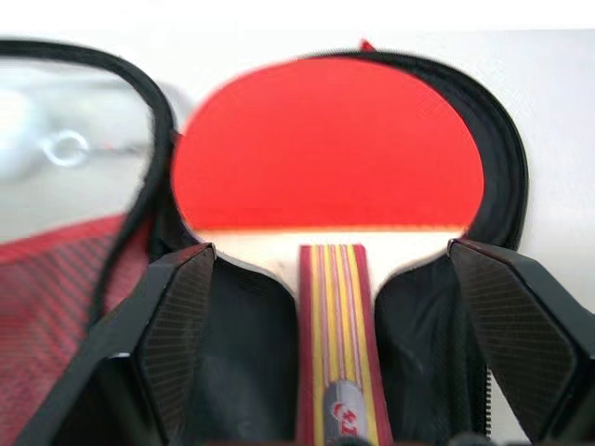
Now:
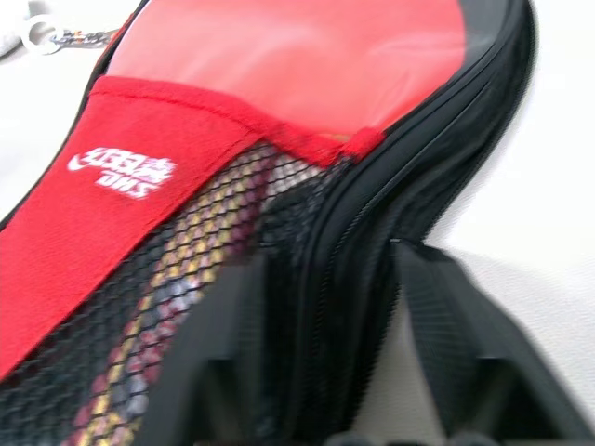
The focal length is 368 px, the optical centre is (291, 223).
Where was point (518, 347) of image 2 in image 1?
on the gripper
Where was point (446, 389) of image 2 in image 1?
on the gripper
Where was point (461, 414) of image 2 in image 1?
on the gripper
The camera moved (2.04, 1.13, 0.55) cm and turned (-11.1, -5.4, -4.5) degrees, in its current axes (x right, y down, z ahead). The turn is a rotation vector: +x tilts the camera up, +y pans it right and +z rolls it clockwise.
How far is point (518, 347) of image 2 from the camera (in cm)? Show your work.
Same point in image 1: it moves with the camera, so can't triangulate
Estimated depth ≈ 6.1 cm
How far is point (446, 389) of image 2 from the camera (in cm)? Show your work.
Same point in image 1: it moves with the camera, so can't triangulate
Estimated depth ≈ 6.8 cm
